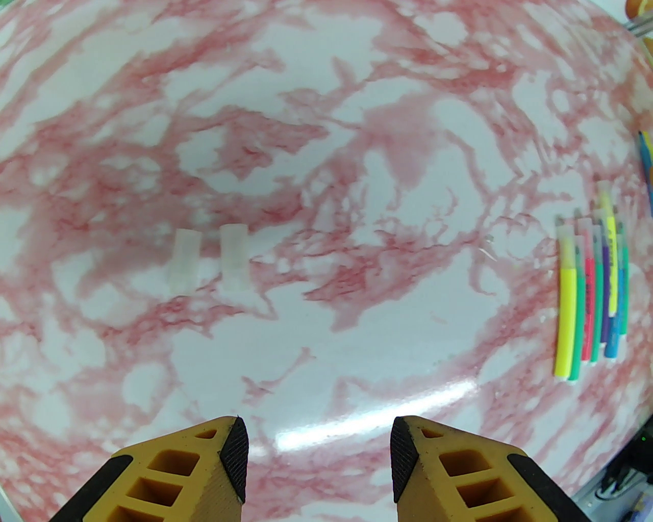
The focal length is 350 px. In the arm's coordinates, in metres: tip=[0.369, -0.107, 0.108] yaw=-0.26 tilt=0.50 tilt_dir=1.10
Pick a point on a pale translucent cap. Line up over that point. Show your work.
Pale translucent cap: pixel (563, 231)
Where the gripper would land: (278, 344)
Gap right in the picture: about 0.221 m
Gap up in the picture: about 0.074 m
Picture right, in the arm's axes = (cos(yaw), sin(yaw)) = (cos(-0.26), sin(-0.26)) = (0.966, -0.257)
Picture up, in the arm's axes = (-sin(yaw), cos(yaw)) = (0.257, 0.966)
Move = gap right * picture right + gap up * picture up = 0.221 * (0.966, -0.257) + 0.074 * (0.257, 0.966) = (0.233, 0.015) m
New position = tip + move = (0.369, -0.107) + (0.233, 0.015) = (0.602, -0.092) m
Distance to move = sqrt(0.233^2 + 0.015^2) = 0.233 m
Lined up before moving (within 0.02 m)? 0.233 >= 0.02, so no
